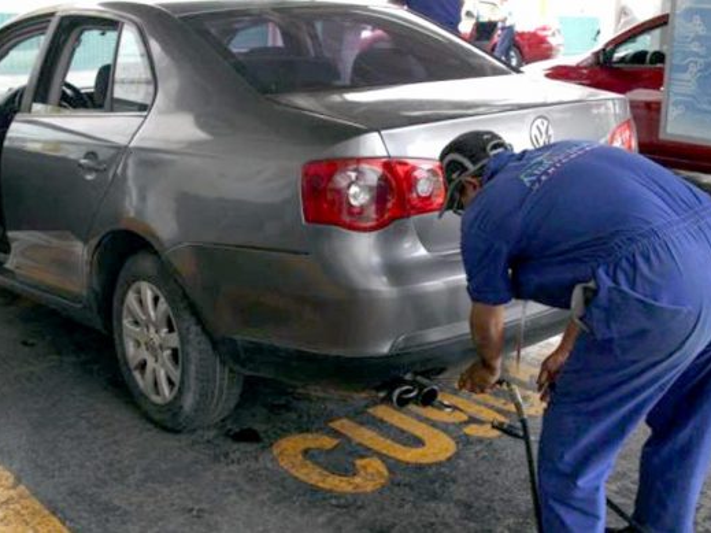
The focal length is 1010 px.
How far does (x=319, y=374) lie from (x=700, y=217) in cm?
124

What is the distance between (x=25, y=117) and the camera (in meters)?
4.04

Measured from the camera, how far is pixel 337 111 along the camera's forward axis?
10.0 ft

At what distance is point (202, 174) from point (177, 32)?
59cm

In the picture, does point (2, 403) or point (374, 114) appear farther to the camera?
point (2, 403)

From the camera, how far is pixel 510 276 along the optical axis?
93.4 inches

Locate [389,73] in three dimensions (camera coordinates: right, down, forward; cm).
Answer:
(12, -69, 362)

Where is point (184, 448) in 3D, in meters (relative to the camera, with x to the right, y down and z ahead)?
(-0.58, 0.62, 3.45)

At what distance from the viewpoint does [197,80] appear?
327cm

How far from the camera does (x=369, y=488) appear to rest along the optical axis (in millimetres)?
3170

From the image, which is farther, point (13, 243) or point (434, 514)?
point (13, 243)

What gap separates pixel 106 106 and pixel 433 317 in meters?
1.55

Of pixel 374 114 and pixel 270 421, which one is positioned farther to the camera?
pixel 270 421

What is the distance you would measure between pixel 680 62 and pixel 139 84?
3854 mm

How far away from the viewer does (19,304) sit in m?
5.06

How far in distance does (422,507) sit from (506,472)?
0.36 m

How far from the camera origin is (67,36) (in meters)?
3.98

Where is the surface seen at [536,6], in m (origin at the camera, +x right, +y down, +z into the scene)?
(4.18, -6.01, 23.29)

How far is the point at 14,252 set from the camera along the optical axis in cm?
419

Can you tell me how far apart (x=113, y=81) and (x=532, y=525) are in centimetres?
212

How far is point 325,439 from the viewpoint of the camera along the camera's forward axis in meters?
3.51
